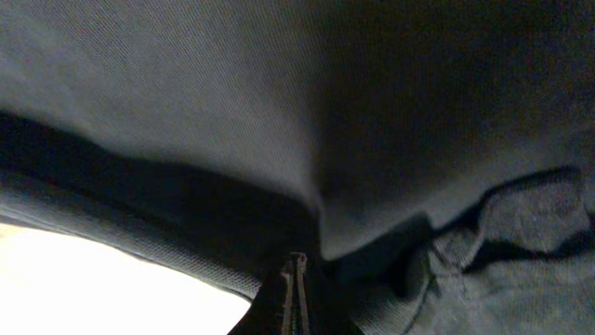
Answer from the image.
(1) Can you tell how far the surface at column 407, row 197 is from the camera?
A) 1.2 inches
B) 1.8 inches
C) 2.8 inches
D) 4.4 inches
Solution: D)
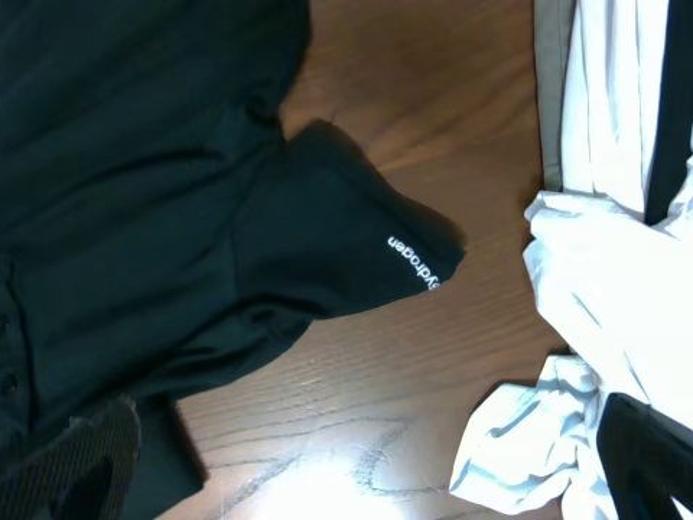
(2) Can you tell how far the surface at column 16, row 275 is from the camera?
A) 14.3 inches
B) 3.9 inches
C) 7.5 inches
D) 2.1 inches
Solution: A)
